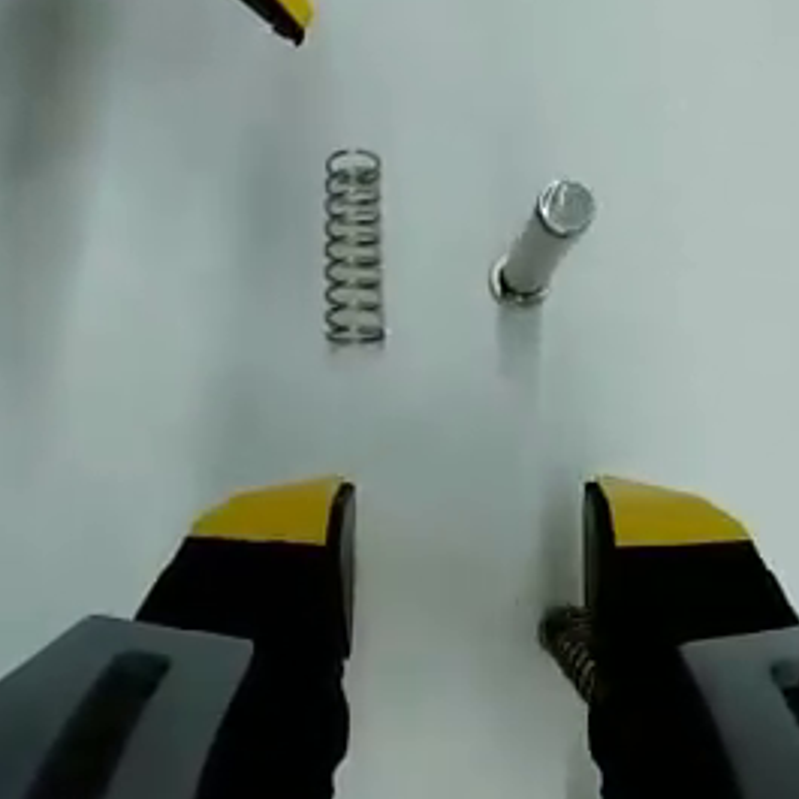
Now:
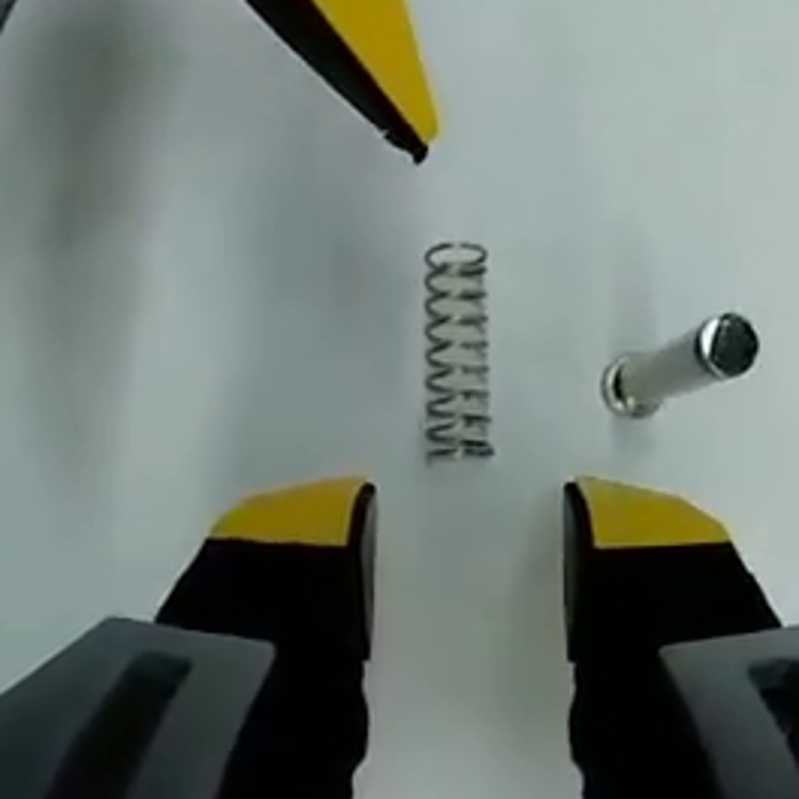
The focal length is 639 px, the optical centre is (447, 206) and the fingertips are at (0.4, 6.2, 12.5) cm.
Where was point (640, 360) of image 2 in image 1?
[516, 246]
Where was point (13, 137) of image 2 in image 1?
out of view
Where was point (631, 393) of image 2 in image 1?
[515, 283]
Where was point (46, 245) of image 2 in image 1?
[3, 177]
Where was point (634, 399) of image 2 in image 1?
[519, 290]
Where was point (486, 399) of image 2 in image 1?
[378, 288]
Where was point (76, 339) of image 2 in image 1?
[29, 257]
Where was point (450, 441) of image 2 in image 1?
[347, 328]
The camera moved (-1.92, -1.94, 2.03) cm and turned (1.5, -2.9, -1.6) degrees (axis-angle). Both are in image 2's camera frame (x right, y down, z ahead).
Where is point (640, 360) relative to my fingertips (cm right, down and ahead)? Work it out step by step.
In image 1: (516, 246)
Lens distortion: too large to triangulate
Depth: about 13.9 cm
Right of the camera: about 4.4 cm
Down from the camera: about 3.5 cm
Offset = (right, down, depth) - fingertips = (4.4, 3.5, 13.9) - (0.4, 6.2, 12.5) = (4.0, -2.7, 1.4) cm
Is that point where the fingertips would close? no
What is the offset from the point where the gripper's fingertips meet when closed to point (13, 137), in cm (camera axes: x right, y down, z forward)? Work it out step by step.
In image 1: out of view, so can't triangulate
Depth: about 17.8 cm
Right of the camera: about -14.6 cm
Down from the camera: about -2.3 cm
Offset = (right, down, depth) - fingertips = (-14.6, -2.3, 17.8) - (0.4, 6.2, 12.5) = (-15.0, -8.5, 5.3) cm
Is that point where the fingertips would close? no
